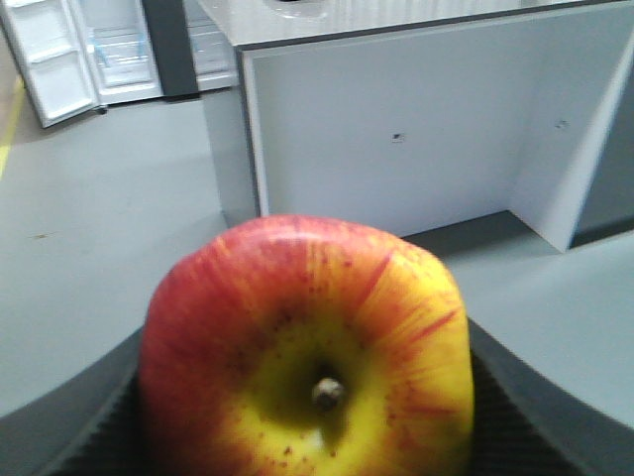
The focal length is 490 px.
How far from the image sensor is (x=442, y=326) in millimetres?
93

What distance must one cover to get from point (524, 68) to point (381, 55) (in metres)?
0.570

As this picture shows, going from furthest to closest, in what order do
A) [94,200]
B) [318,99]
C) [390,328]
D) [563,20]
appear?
[94,200], [563,20], [318,99], [390,328]

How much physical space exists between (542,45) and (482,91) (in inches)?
9.78

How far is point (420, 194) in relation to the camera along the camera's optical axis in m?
1.876

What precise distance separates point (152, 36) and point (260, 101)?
5.991 ft

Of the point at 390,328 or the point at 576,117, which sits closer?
the point at 390,328

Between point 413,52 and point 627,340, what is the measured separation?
110.8 centimetres

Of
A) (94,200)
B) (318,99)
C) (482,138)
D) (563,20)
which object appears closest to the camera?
(318,99)

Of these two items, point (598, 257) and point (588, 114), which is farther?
point (598, 257)

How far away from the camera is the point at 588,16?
4.997ft

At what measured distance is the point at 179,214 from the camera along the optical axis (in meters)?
2.123

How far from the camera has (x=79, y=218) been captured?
83.62 inches

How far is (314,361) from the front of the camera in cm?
9.4

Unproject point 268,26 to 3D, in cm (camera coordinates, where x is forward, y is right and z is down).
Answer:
(113.2, -10.7, -45.2)

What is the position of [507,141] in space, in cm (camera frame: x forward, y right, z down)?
(187.6, 73.4, -31.0)

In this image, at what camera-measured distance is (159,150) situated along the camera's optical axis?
2.610 metres

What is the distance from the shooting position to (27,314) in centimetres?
167.5

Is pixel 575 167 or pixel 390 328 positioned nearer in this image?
pixel 390 328

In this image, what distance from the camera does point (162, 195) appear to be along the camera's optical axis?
2.249 meters

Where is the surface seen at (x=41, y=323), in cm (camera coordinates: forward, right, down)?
(164.0, -91.0, 33.7)

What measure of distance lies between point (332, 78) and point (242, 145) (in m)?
0.409

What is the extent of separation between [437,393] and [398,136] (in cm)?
165.4
